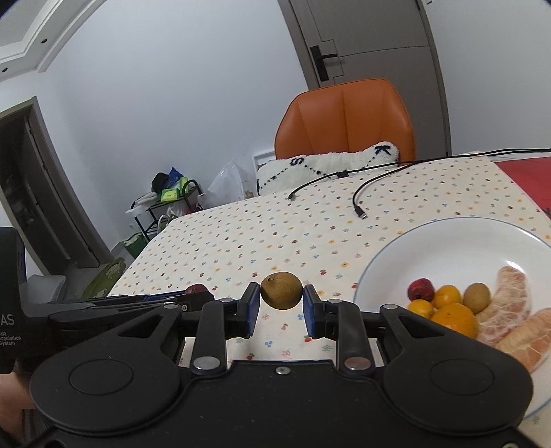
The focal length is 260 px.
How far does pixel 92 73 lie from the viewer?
1.467 meters

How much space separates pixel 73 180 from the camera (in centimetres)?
198.0

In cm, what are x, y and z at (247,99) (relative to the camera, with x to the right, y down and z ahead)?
(-24.2, -85.4, 154.9)

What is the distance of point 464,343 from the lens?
0.055 meters

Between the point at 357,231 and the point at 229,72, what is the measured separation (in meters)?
1.590

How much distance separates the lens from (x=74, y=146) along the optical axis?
188.8 cm

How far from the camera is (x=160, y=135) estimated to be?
1758mm

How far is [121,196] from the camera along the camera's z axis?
2.145 meters

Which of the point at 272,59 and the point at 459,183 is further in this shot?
the point at 272,59

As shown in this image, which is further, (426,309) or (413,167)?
(413,167)

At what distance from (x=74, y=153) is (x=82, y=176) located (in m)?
0.268

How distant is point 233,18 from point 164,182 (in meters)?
1.309

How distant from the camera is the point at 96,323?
0.347 feet

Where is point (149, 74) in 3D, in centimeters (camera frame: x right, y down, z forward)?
(-99.9, -114.5, 148.5)

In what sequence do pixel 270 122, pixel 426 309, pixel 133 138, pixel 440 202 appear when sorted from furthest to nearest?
pixel 133 138 → pixel 270 122 → pixel 440 202 → pixel 426 309

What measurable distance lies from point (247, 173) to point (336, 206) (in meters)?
1.402

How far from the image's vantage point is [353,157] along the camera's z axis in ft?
2.405

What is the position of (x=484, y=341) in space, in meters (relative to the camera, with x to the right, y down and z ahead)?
(0.150, 0.085, 0.134)

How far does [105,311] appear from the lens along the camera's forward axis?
120 mm

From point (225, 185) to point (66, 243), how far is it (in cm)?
246.1

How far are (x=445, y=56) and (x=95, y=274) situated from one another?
3.614m

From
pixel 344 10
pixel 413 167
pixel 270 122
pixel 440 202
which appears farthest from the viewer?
pixel 270 122

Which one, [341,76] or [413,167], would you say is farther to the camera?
[341,76]
